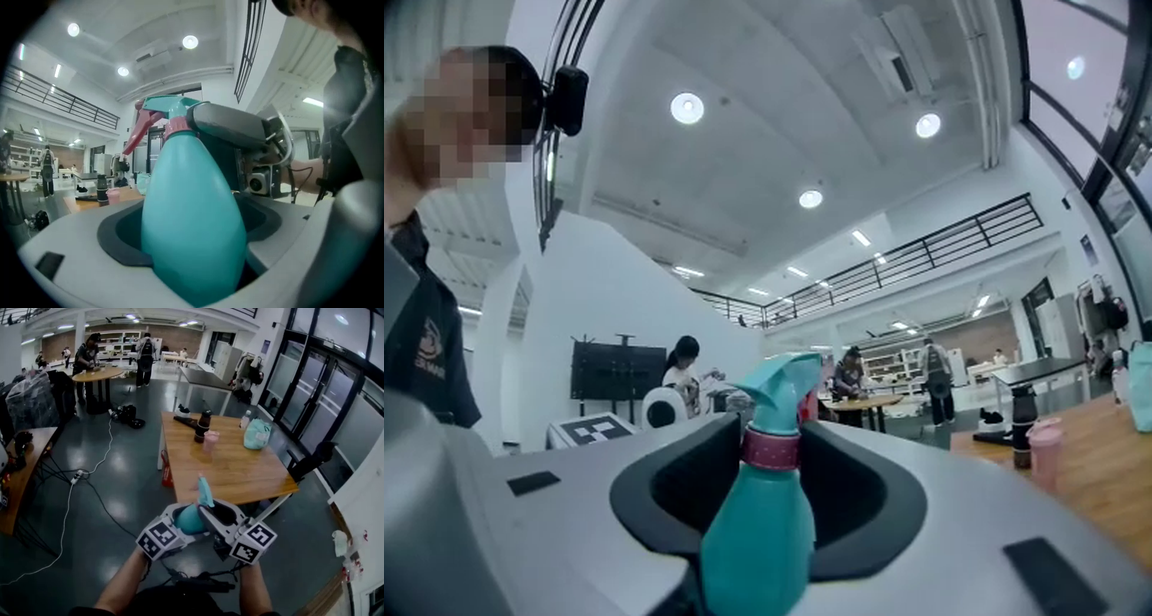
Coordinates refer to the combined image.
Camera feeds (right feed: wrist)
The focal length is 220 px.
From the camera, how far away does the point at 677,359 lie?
1.787 m

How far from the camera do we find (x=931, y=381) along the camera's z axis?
245.8 cm

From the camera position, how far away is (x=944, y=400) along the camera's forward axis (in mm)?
2522

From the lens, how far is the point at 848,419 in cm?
249.3

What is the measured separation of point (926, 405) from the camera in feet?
10.982

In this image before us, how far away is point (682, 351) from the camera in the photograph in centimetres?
176.9
